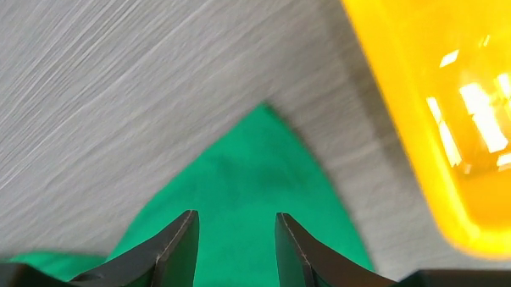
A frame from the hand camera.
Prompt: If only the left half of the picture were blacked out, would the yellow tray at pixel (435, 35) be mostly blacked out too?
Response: no

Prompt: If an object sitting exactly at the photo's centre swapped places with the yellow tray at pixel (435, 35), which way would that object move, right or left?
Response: right

